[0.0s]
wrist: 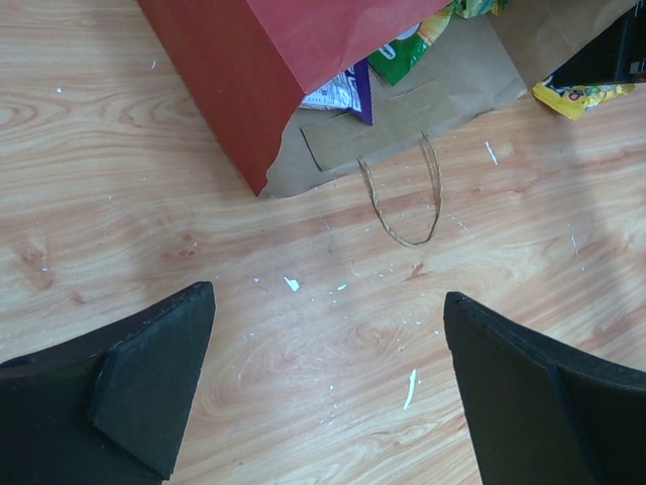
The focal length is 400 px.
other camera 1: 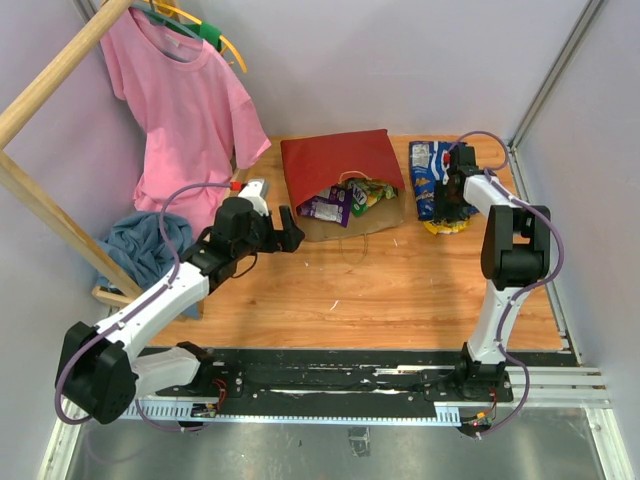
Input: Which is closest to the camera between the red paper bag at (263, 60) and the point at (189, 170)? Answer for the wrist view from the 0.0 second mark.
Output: red paper bag at (263, 60)
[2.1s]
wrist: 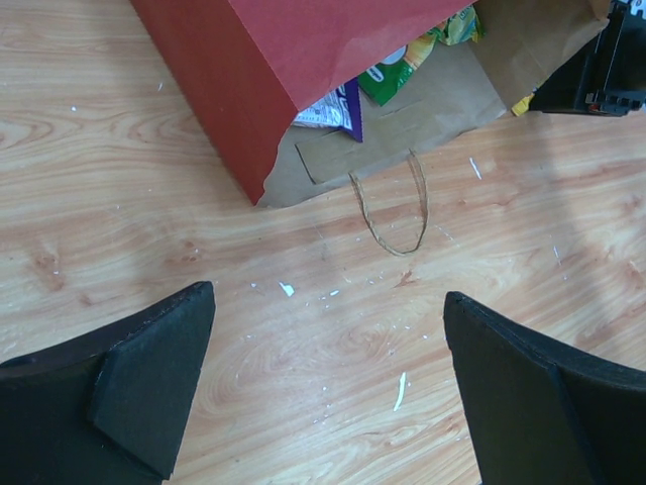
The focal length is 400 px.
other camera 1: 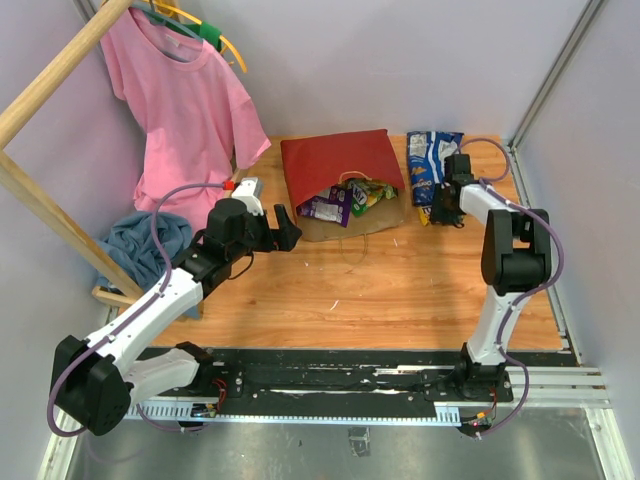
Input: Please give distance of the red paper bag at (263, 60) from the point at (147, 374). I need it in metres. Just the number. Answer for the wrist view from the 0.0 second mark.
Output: 0.135
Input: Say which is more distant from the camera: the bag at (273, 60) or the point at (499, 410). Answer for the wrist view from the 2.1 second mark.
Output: bag at (273, 60)
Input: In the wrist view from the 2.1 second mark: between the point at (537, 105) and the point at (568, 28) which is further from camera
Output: point at (537, 105)
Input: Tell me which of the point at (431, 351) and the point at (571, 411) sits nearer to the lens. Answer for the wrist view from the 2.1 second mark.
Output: point at (571, 411)
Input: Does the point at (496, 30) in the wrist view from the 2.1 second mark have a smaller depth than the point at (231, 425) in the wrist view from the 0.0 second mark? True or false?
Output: false
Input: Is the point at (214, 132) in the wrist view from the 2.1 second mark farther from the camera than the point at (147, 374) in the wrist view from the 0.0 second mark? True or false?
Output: true
